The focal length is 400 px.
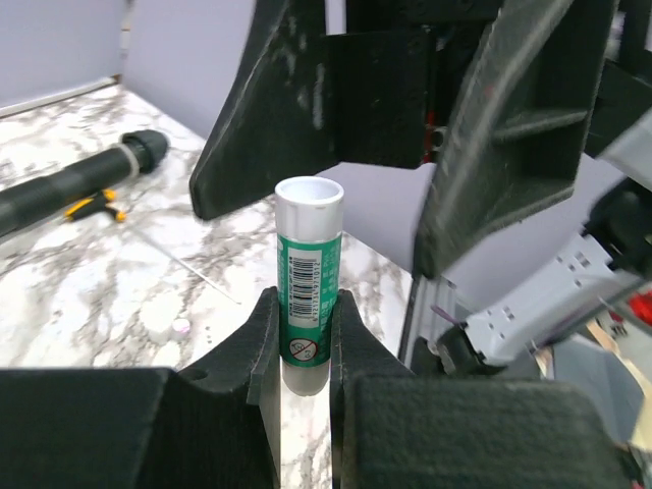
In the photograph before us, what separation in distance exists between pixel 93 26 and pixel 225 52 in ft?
0.752

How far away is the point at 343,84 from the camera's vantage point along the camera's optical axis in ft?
0.520

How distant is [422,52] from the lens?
0.139m

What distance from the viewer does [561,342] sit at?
0.861 m

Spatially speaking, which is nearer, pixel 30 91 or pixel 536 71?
pixel 536 71

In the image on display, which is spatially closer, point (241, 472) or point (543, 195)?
point (241, 472)

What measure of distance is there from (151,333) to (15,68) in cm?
47.3

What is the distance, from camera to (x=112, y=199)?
575mm

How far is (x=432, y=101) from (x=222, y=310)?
1.531 ft

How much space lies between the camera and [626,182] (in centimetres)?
40.7

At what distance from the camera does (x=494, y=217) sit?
0.104m

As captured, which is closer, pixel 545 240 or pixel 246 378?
pixel 246 378

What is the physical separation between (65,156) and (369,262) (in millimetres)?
545

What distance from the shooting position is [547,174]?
0.412ft

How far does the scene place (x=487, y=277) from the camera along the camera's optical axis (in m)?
0.841

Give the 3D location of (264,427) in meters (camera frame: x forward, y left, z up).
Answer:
(0.076, 0.013, -0.034)

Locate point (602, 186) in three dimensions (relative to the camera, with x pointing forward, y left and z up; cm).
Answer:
(66.6, -46.0, 10.5)

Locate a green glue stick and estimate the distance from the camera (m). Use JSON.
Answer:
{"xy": [308, 295], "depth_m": 0.120}
